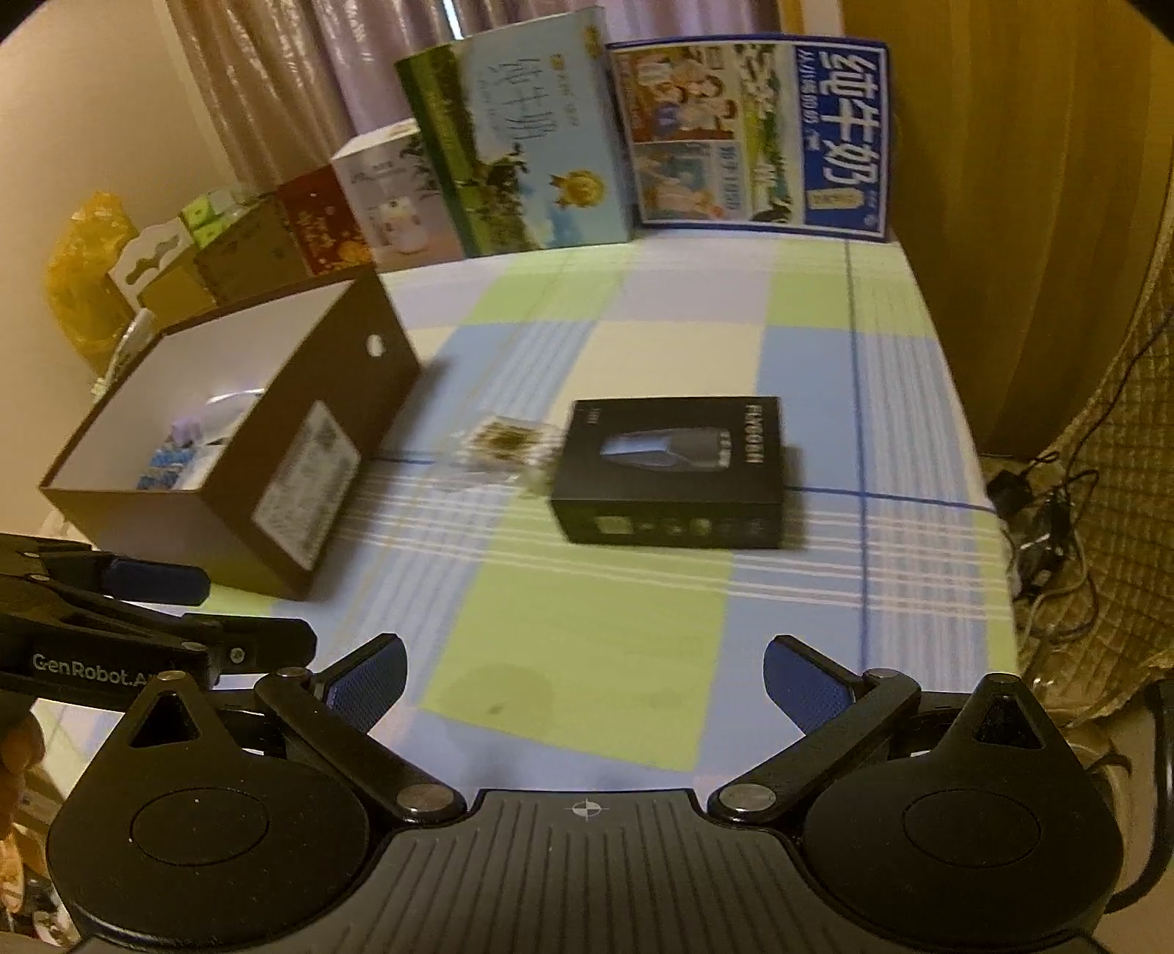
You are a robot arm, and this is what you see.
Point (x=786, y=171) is 7 cm above the work surface.
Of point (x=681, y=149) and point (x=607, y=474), point (x=607, y=474) is lower.
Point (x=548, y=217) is 4 cm above the work surface.
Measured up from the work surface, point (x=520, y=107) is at 18 cm.
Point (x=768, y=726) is 0 cm above the work surface.
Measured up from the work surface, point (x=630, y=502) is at 4 cm.
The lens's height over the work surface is 26 cm.
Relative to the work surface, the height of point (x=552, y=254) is 0 cm.
